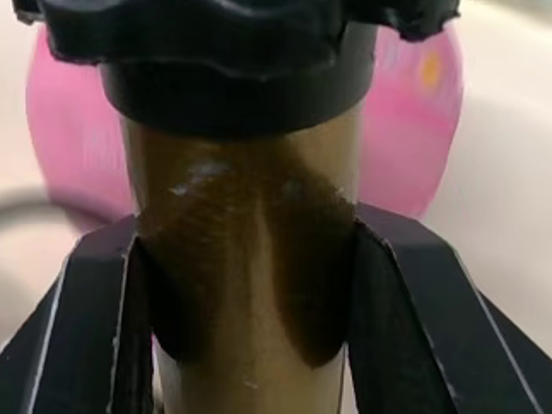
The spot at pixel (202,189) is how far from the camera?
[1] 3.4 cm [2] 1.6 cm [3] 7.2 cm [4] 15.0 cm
[3]
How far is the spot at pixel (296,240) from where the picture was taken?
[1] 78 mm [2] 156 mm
[1]
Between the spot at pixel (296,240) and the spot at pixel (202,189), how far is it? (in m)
0.013 m
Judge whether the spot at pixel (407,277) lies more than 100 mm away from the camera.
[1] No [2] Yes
[1]
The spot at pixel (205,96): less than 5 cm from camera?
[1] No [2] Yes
[1]
